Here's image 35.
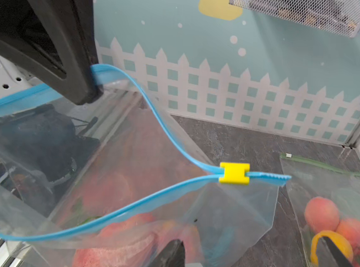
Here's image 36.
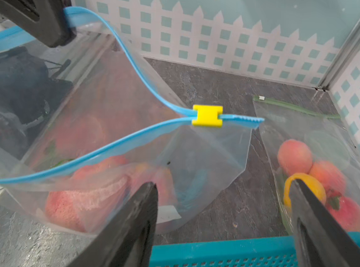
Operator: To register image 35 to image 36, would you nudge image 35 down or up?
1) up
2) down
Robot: 1) up
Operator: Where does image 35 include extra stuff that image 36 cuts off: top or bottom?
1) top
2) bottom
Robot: 1) top
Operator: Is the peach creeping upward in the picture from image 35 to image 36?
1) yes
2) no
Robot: 1) yes
